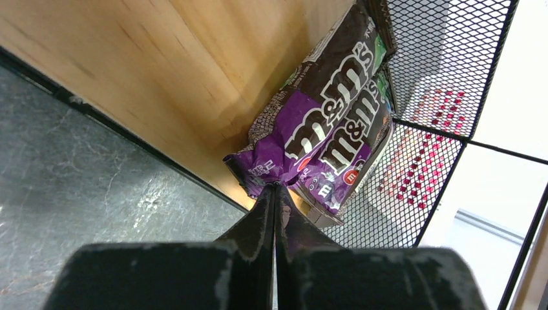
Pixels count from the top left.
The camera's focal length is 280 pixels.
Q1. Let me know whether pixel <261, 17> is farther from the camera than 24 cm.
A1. Nope

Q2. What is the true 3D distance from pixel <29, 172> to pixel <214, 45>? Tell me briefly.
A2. Measured in 3D, the distance from pixel <29, 172> to pixel <214, 45> is 7.8 cm.

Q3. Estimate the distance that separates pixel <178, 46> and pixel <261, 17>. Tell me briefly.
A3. The distance from pixel <178, 46> to pixel <261, 17> is 4.3 cm.

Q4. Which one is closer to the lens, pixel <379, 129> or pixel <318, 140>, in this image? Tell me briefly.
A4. In the comparison between pixel <379, 129> and pixel <318, 140>, the closer to the camera is pixel <318, 140>.

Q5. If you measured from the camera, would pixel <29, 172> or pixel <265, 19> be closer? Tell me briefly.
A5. Comparing how far pixel <29, 172> and pixel <265, 19> are from the camera, the nearer is pixel <29, 172>.

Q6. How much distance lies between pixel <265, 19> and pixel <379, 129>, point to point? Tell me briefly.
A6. Taking depth into account, pixel <265, 19> and pixel <379, 129> are 12.3 cm apart.

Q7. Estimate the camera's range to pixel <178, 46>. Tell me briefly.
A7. From where the picture was taken, pixel <178, 46> is about 10.0 cm away.

